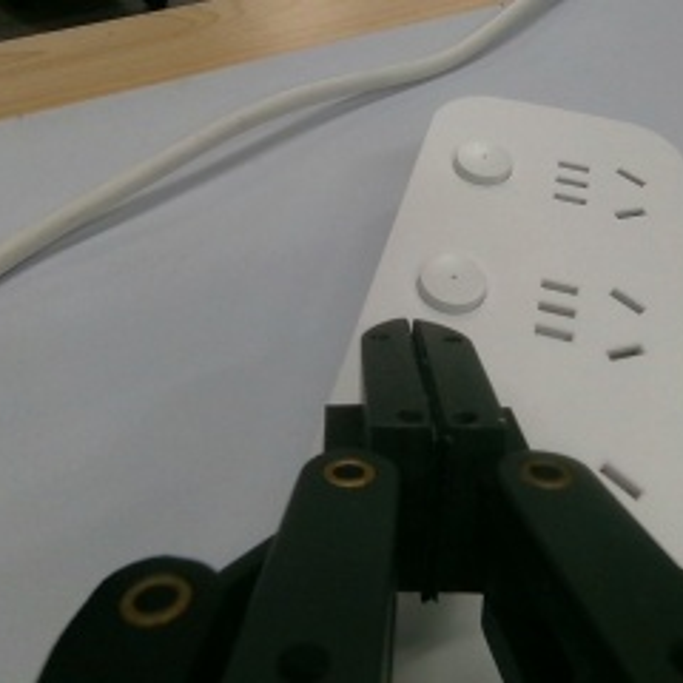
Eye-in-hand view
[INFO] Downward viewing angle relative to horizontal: 54 deg
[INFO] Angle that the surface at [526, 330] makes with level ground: 0 deg
